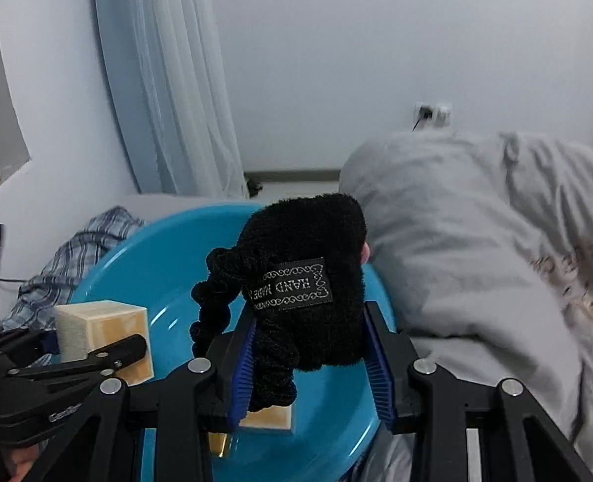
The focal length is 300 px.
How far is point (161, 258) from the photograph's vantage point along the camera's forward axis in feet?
1.191

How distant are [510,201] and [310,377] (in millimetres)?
322

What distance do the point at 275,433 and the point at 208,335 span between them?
19.4 centimetres

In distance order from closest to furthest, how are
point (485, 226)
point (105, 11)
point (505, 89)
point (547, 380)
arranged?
point (547, 380) < point (485, 226) < point (105, 11) < point (505, 89)

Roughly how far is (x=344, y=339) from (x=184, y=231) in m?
0.317

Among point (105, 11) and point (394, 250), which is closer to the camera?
point (394, 250)

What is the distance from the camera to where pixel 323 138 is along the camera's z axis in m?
1.304

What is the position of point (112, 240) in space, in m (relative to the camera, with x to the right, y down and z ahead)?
(-0.288, 0.002, 0.413)

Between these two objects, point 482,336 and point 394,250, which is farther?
point 394,250

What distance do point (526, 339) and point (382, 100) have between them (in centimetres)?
118.7

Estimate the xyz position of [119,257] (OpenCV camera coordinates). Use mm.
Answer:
(-219, 22, 330)

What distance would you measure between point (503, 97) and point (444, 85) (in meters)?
0.305

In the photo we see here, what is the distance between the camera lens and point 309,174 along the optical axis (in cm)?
142.6

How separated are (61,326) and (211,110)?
0.798 metres

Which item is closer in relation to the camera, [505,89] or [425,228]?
[425,228]

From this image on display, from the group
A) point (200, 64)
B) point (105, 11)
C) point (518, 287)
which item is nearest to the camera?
point (518, 287)

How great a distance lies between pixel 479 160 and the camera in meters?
0.312

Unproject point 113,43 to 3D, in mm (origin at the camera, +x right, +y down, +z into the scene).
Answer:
(-469, -491, 539)

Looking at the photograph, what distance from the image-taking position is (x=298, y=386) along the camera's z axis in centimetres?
29.1

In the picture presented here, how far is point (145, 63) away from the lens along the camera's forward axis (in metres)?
0.584

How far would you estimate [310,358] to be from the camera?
96 millimetres

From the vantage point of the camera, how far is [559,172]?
276mm

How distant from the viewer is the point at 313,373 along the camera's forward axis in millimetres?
300
